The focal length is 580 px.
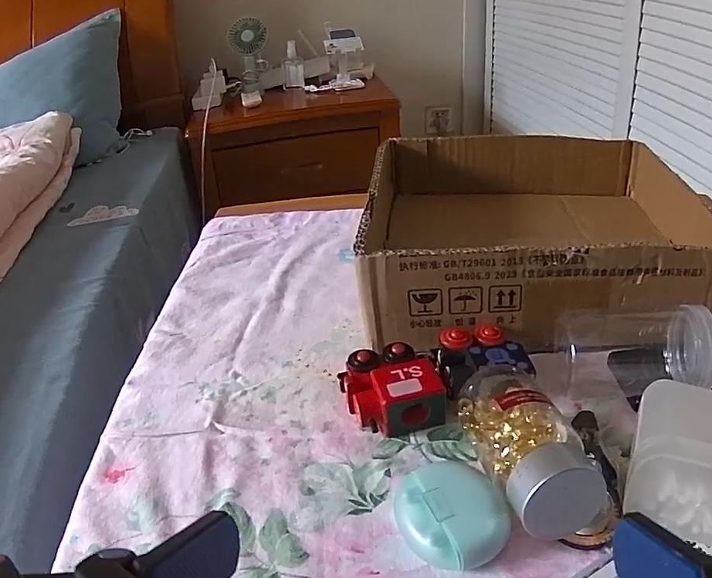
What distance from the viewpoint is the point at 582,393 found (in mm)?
325

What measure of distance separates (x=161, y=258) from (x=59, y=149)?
361 millimetres

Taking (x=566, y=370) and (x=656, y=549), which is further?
(x=566, y=370)

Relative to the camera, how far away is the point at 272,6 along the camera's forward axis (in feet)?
4.699

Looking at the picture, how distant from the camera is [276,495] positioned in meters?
0.287

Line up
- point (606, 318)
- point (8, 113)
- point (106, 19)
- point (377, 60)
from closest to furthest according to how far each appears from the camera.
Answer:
point (606, 318), point (8, 113), point (106, 19), point (377, 60)

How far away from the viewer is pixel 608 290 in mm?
330

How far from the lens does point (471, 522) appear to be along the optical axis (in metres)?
0.233

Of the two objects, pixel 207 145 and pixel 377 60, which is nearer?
pixel 207 145

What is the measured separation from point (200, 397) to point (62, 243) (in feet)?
2.017

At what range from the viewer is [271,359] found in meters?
0.384

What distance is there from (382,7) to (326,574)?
1.556 m

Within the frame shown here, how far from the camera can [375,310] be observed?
0.350 metres

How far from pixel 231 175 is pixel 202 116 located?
6.38 inches

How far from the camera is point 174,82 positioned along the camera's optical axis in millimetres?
1314

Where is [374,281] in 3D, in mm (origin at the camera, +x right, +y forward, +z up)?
(11, 341, 5)

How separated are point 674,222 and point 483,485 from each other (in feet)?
1.020

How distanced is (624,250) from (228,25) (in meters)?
1.411

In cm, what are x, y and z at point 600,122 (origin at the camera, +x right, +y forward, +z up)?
(45.5, 100.5, 33.6)

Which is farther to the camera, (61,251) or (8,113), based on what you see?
(8,113)

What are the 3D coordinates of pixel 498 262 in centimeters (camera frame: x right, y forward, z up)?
(8.2, 32.7, 1.6)

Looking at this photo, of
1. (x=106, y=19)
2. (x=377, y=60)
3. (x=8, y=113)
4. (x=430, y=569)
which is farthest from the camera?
(x=377, y=60)

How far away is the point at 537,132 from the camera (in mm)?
1322
